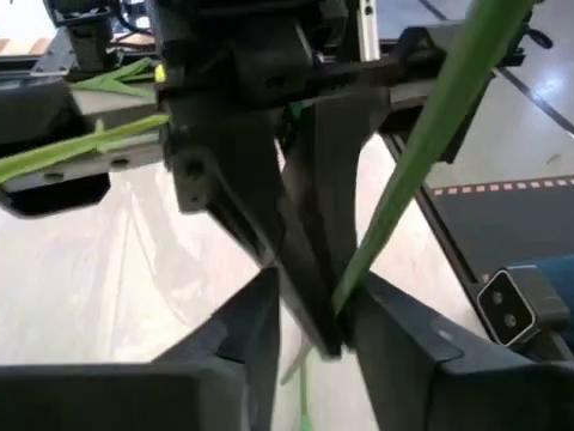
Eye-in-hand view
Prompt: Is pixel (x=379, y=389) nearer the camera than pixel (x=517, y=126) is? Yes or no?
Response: yes

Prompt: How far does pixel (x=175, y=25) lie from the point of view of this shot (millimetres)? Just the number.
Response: 113

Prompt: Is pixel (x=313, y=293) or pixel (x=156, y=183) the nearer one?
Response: pixel (x=313, y=293)

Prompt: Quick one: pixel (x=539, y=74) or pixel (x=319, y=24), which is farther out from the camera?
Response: pixel (x=539, y=74)

